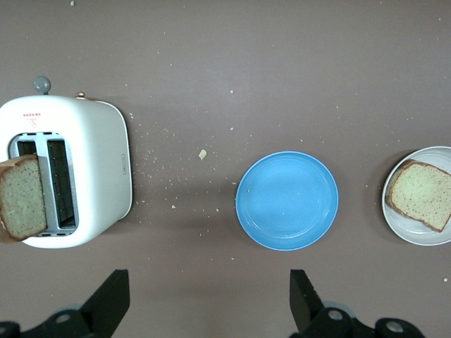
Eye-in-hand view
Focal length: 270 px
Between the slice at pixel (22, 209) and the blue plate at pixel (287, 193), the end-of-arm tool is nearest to the slice.
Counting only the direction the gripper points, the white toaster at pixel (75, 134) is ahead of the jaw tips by 8.5 inches.
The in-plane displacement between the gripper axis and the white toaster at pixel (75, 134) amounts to 7.8 inches left and 3.8 inches up.
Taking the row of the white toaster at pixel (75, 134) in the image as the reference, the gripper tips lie below it.
